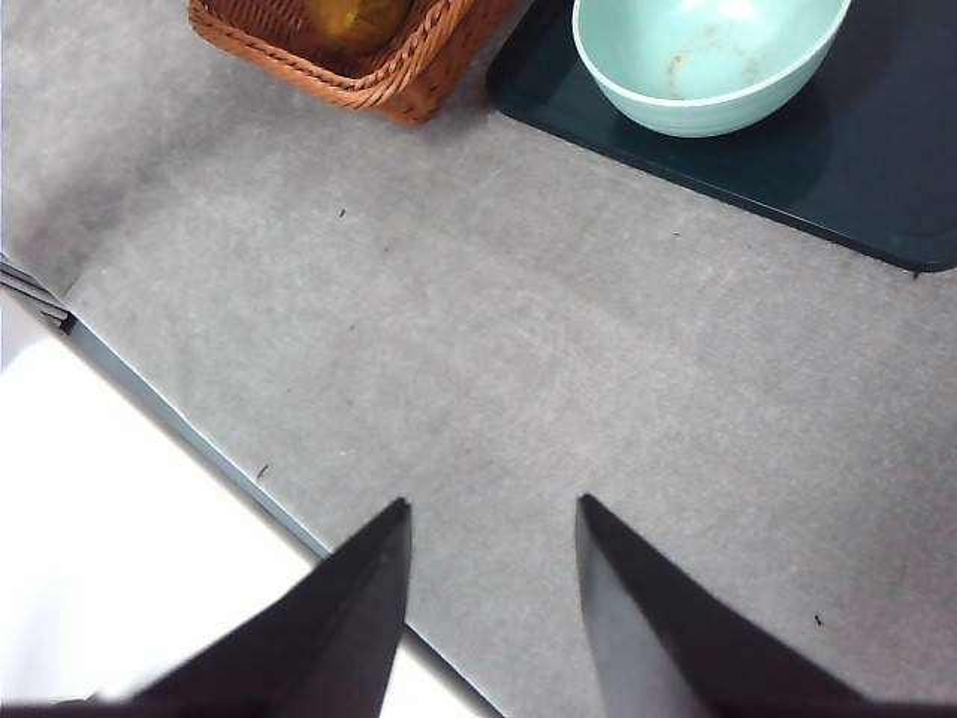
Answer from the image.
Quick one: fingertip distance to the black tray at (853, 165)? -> about 27.6 centimetres
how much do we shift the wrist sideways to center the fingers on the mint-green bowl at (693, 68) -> 10.5 centimetres to the right
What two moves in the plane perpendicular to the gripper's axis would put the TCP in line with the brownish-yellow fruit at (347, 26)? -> 8.4 centimetres to the left / 11.0 centimetres up
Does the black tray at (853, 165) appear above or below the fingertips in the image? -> above
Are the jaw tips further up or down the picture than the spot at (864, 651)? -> up
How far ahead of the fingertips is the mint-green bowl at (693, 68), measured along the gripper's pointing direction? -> about 28.0 centimetres
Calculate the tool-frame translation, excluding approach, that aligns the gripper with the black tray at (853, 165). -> 16.6 centimetres to the right / 4.2 centimetres up
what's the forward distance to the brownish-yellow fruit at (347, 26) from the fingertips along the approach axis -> about 33.9 centimetres
